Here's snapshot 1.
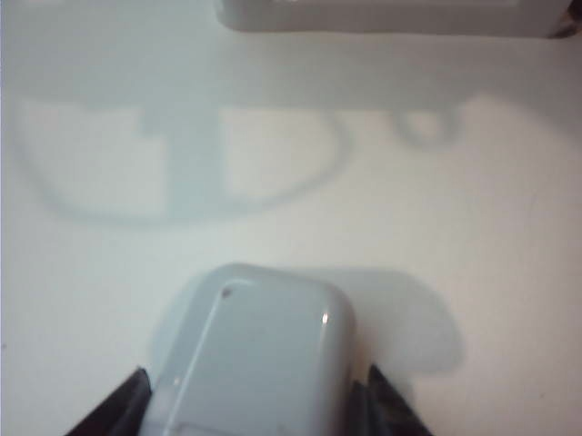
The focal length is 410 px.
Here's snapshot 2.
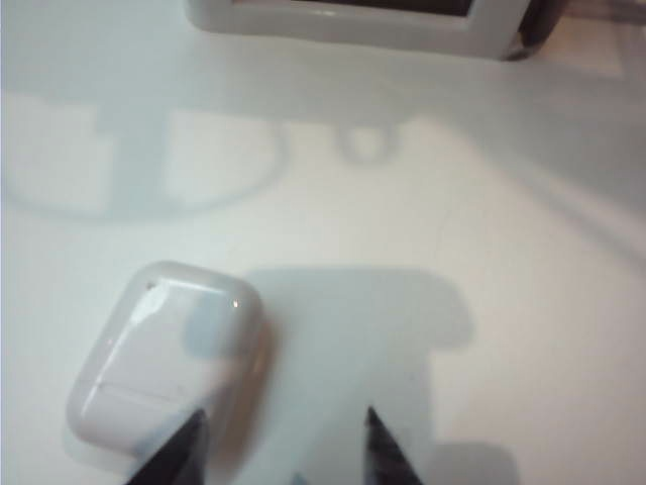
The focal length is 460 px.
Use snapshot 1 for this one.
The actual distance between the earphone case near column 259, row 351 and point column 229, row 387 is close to 0.4 inches.
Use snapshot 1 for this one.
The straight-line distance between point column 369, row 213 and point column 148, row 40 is 5.0 inches.
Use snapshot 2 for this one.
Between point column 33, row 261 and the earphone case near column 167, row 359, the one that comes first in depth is the earphone case near column 167, row 359.
